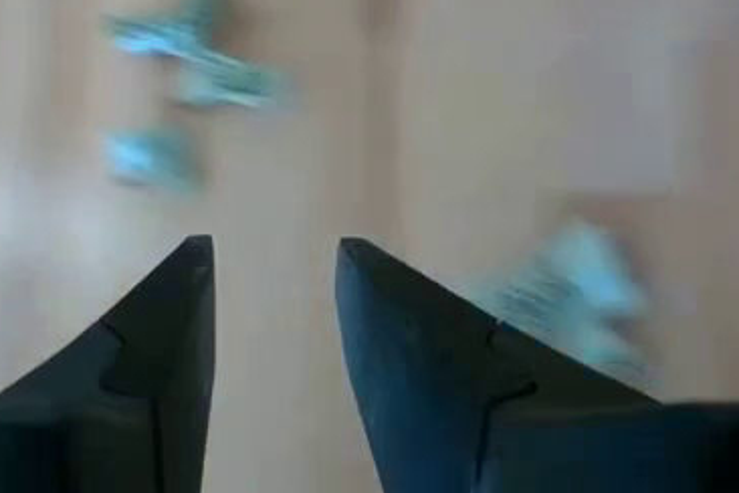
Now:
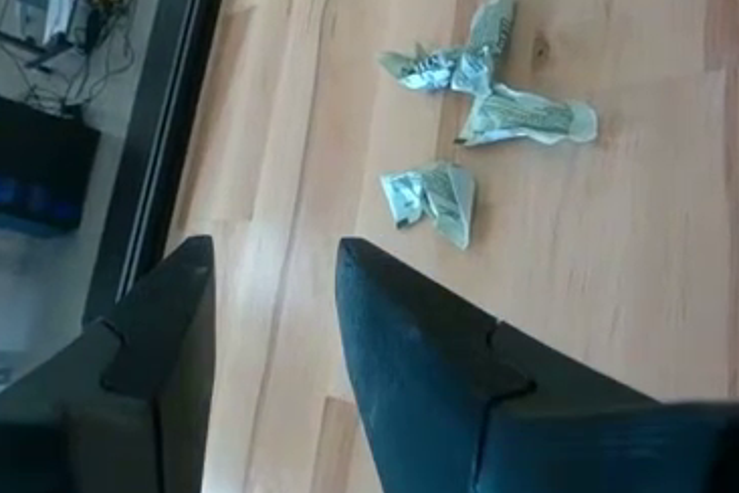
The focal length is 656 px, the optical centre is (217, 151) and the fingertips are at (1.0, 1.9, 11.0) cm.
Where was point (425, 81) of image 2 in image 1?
[143, 45]
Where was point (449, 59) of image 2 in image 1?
[165, 25]
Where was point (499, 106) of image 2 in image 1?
[211, 70]
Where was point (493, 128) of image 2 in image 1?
[206, 91]
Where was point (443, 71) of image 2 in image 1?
[160, 36]
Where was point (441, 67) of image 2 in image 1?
[158, 33]
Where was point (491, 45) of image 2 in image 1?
[203, 14]
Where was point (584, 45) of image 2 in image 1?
[276, 18]
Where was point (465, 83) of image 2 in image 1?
[180, 49]
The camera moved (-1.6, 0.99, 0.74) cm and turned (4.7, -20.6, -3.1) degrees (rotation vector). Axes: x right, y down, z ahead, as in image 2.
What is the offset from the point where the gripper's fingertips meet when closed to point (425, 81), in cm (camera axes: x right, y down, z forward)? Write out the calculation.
Match in image 1: (143, 45)
Lens distortion: small
Without the rotation = (143, 45) rotated by (-4.7, 20.6, 3.1) degrees = (387, 101)
Parallax in x = 387 - 425 = -38 px
Pixels from centre = 387 - 217 = 170 px
Depth = (focal length · move right - pixels from centre · move ahead) / parallax = (656 · (-1.6) - 170 · 0.74) / (-38) = (-1049.6 - 125.8) / (-38) = -1175.4 / (-38) = 30.9 cm
Right of the camera = (x - centre x) · depth / focal length = (425 - 217) · 30.9 / 656 = 9.8 cm
Down from the camera = (y - centre y) · depth / focal length = (81 - 151) · 30.9 / 656 = -3.3 cm
From the fingertips = (right, down, depth) - fingertips = (9.8, -3.3, 30.9) - (1.0, 1.9, 11.0) = (8.8, -5.2, 19.9) cm
Between the fingers? no
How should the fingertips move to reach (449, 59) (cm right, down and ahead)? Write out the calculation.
Match in image 1: (165, 25)
Lens distortion: small
Without the rotation = (165, 25) rotated by (-4.7, 20.6, 3.1) degrees = (411, 81)
Parallax in x = 411 - 449 = -38 px
Pixels from centre = 411 - 217 = 194 px
Depth = (focal length · move right - pixels from centre · move ahead) / parallax = (656 · (-1.6) - 194 · 0.74) / (-38) = (-1049.6 - 143.56) / (-38) = -1193.16 / (-38) = 31.4 cm
Right of the camera = (x - centre x) · depth / focal length = (449 - 217) · 31.4 / 656 = 11.1 cm
Down from the camera = (y - centre y) · depth / focal length = (59 - 151) · 31.4 / 656 = -4.4 cm
From the fingertips = (right, down, depth) - fingertips = (11.1, -4.4, 31.4) - (1.0, 1.9, 11.0) = (10.1, -6.3, 20.4) cm
Between the fingers? no
